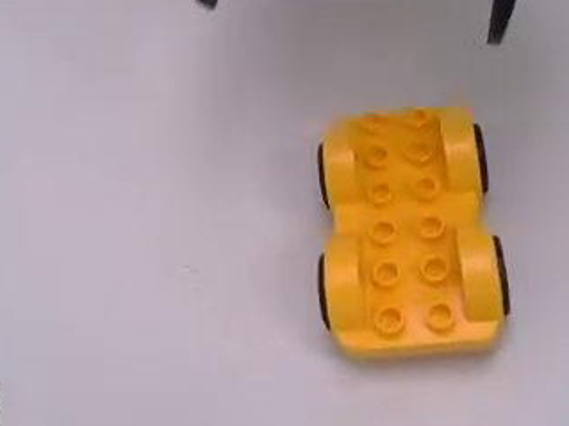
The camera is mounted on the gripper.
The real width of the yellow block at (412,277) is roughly 52 millimeters.
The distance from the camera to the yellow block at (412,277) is 232 millimeters.
